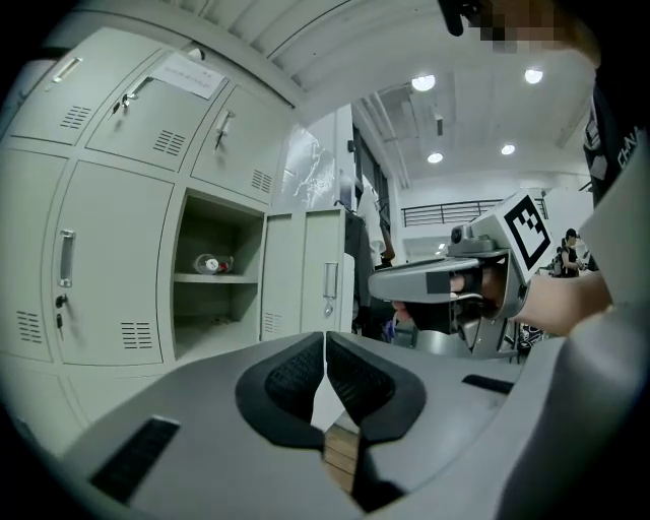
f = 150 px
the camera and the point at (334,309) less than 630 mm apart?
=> Yes.
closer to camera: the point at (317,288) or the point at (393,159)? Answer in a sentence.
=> The point at (317,288) is closer.
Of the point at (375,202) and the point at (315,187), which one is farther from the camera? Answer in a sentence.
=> The more distant is the point at (375,202).
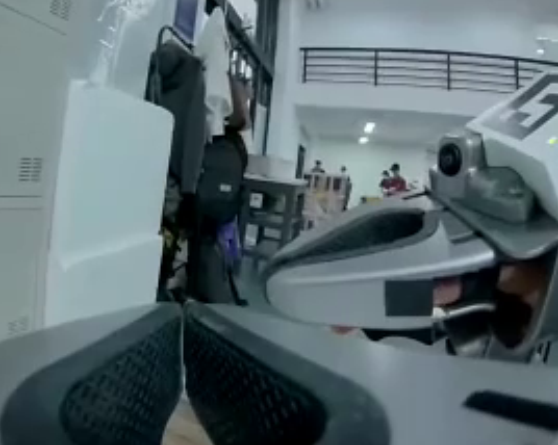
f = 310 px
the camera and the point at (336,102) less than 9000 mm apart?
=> Yes.
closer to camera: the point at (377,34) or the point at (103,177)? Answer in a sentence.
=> The point at (103,177) is closer.
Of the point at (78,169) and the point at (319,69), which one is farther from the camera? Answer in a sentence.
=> The more distant is the point at (319,69).
